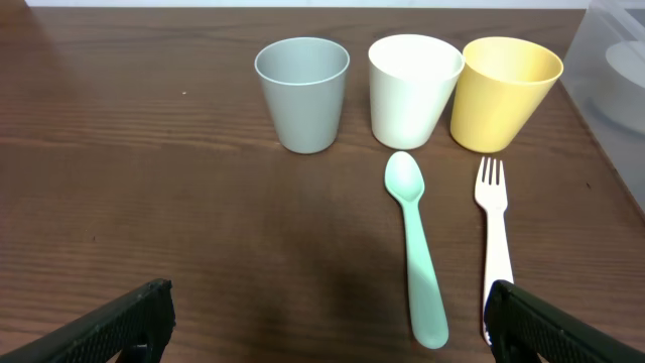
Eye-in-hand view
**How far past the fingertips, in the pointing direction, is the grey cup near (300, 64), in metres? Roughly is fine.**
~0.25 metres

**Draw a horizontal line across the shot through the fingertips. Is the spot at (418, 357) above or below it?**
Below

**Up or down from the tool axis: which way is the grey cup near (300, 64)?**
Up

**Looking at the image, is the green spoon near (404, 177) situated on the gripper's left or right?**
Right

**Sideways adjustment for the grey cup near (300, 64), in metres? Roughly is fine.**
Left 0.02 metres

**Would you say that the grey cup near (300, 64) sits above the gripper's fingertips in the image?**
Yes

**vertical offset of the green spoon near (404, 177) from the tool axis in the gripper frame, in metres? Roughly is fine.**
Down 0.05 metres

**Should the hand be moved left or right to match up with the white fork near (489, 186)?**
Right

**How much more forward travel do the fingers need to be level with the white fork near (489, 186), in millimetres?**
~179 millimetres

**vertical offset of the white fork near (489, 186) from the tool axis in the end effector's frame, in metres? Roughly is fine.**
Down 0.05 metres

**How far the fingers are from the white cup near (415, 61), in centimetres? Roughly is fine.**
~27 centimetres

